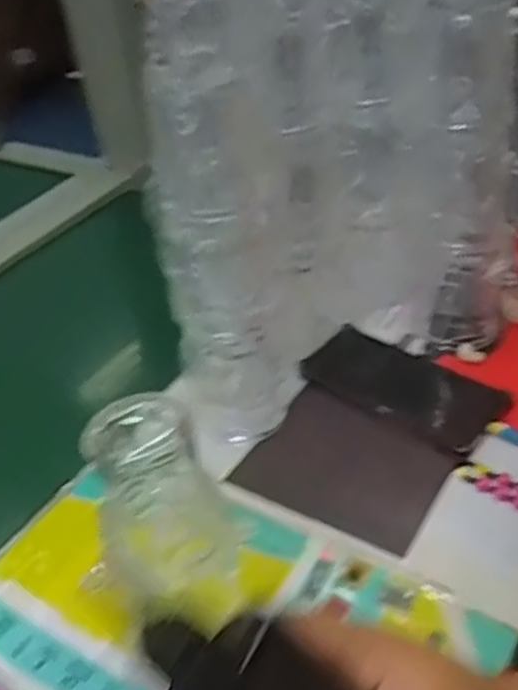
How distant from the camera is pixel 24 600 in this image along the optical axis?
506mm

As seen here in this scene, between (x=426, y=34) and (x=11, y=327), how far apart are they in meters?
0.569

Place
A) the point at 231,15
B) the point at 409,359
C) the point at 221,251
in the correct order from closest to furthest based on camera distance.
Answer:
the point at 231,15 → the point at 221,251 → the point at 409,359

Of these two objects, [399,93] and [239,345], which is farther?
[399,93]

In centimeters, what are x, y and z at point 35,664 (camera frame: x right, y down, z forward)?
(-13.7, 19.7, 47.7)

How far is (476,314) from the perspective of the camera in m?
0.690

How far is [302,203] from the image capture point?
643 millimetres

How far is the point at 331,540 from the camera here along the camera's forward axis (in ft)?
1.728

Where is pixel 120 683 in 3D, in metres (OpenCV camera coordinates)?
(-0.083, 0.203, 0.463)

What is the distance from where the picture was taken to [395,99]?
2.052 feet

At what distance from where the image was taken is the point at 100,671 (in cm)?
47.1

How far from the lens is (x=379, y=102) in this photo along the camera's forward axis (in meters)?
0.604

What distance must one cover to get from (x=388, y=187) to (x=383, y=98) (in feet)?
0.235

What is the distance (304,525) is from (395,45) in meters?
0.361

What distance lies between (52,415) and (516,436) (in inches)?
22.10

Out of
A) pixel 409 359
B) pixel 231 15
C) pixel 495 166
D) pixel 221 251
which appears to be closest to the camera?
pixel 231 15

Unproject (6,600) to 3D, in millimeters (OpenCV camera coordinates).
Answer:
(-166, 168, 509)

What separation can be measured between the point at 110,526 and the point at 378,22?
16.08 inches

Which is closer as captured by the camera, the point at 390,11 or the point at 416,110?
the point at 390,11

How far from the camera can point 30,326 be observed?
2.940 feet

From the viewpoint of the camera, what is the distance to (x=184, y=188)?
48.0cm

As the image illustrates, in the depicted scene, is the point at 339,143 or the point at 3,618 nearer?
the point at 3,618

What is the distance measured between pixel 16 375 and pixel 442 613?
0.605m
